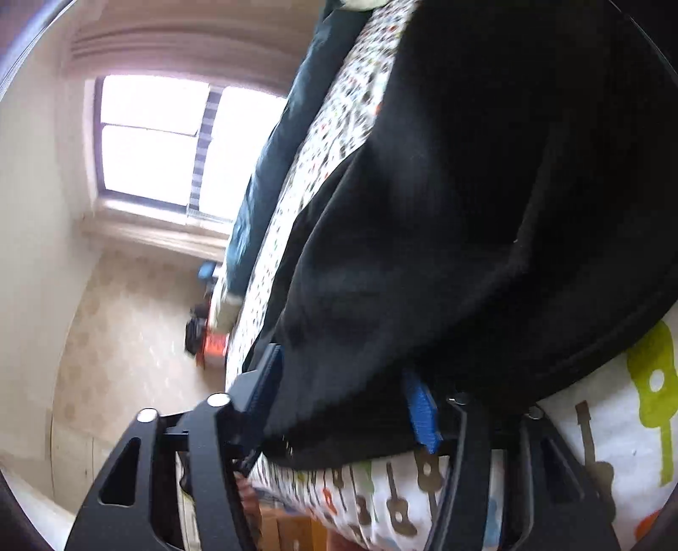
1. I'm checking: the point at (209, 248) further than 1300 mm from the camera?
Yep
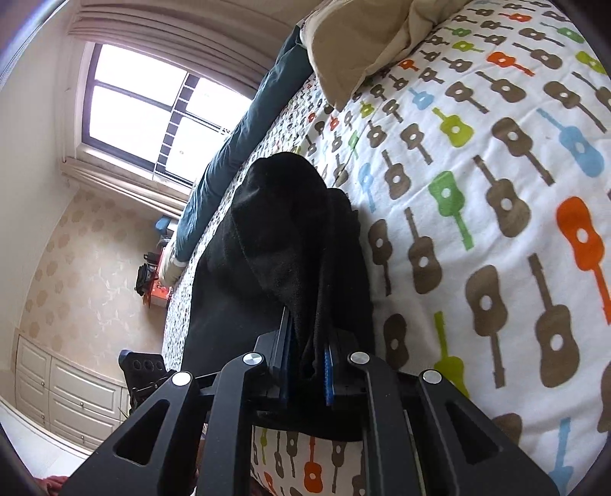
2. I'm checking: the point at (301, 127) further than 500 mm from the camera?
Nope
